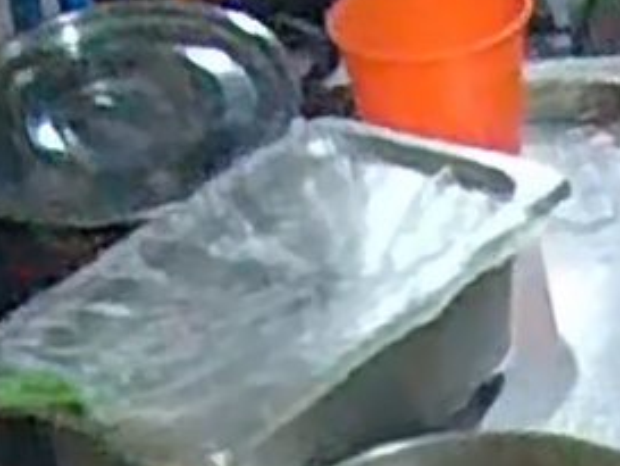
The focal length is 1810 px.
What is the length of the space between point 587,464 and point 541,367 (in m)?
0.121

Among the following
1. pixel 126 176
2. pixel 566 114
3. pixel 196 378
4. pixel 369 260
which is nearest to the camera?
pixel 196 378

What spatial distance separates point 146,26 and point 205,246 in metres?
0.228

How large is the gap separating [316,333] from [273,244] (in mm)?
95

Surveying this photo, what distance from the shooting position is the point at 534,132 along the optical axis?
1080 millimetres

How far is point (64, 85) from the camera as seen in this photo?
994mm

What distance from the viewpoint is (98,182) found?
37.97 inches

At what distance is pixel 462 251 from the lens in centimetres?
80.1

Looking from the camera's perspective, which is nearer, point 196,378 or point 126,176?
point 196,378

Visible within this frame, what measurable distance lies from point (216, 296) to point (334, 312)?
0.211 feet

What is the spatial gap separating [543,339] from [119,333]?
0.713 feet

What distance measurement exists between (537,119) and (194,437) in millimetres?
442

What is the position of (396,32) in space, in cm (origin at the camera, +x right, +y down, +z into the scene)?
(4.9, -11.3, 102.6)

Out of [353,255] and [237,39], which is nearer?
[353,255]

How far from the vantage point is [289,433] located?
724 millimetres

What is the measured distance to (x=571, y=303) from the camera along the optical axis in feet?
2.986

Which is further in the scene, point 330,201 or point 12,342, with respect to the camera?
point 330,201

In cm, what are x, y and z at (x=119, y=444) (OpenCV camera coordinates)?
(-7.7, 8.5, 73.1)

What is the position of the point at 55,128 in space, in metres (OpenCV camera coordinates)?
(-0.136, -0.056, 0.973)

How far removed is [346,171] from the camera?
89.3 cm

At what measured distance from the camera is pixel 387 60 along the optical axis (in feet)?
3.398

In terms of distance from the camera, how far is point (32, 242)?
2.966 ft

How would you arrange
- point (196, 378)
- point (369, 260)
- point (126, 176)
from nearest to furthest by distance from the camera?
point (196, 378), point (369, 260), point (126, 176)
